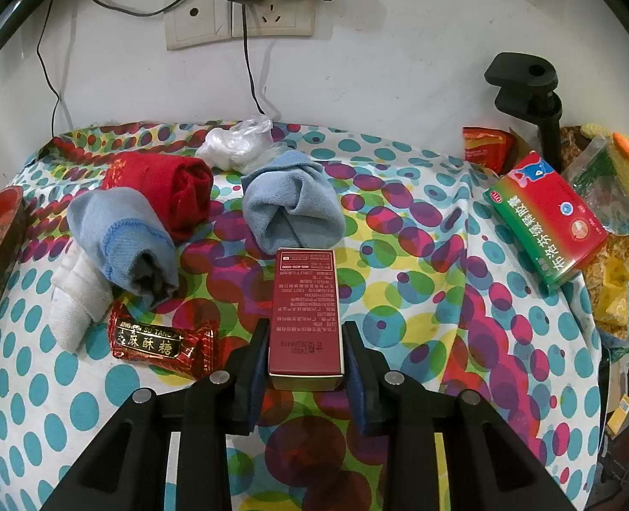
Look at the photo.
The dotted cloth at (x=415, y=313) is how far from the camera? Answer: around 0.139 meters
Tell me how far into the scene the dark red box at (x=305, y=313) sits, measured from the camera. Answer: around 0.106 meters
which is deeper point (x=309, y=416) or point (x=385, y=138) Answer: point (x=385, y=138)
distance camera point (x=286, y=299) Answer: around 0.110 meters
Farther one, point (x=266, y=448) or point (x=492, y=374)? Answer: point (x=492, y=374)
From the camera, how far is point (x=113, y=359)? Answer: around 0.106 meters
